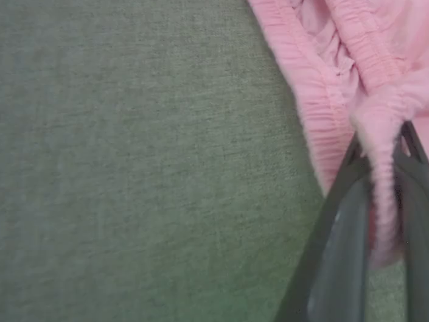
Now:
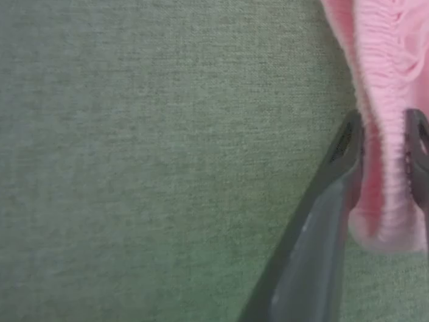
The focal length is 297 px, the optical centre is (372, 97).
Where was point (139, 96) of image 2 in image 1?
[257, 175]
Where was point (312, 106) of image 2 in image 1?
hidden
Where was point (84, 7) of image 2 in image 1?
[189, 96]
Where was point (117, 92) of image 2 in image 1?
[236, 174]
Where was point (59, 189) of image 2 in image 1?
[198, 282]
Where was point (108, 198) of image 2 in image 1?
[246, 283]
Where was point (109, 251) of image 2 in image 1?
out of view
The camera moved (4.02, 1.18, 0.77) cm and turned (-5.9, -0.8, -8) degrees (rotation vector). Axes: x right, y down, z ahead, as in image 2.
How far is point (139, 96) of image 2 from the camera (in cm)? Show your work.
Same point in image 1: (257, 175)
Lens distortion: too large to triangulate
Depth by eye ~ 10.6 cm
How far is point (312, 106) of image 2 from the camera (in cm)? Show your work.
Same point in image 1: hidden, so can't triangulate
Depth by eye ~ 12.4 cm
